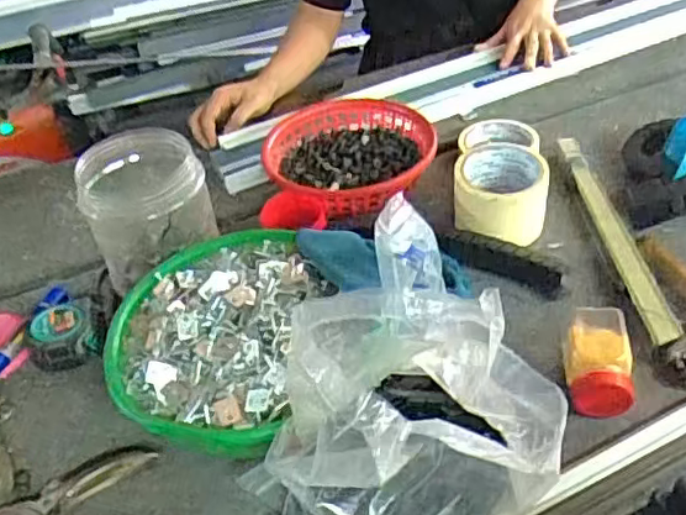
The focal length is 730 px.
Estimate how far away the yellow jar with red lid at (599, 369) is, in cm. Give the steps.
Endpoints: (596, 307), (601, 418)
Real size ≈ 9.4 cm
Size in pixels = √((601 - 596)² + (418 - 307)²) = 111 px
Depth = focal length × real size / size in pixels = 730 × 9.4 / 111 = 61.8 cm
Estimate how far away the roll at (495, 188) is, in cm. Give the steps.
Endpoints: (510, 142), (510, 244)
Real size ≈ 10.8 cm
Size in pixels = 244 - 142 = 102 px
Depth = focal length × real size / size in pixels = 730 × 10.8 / 102 = 77.3 cm
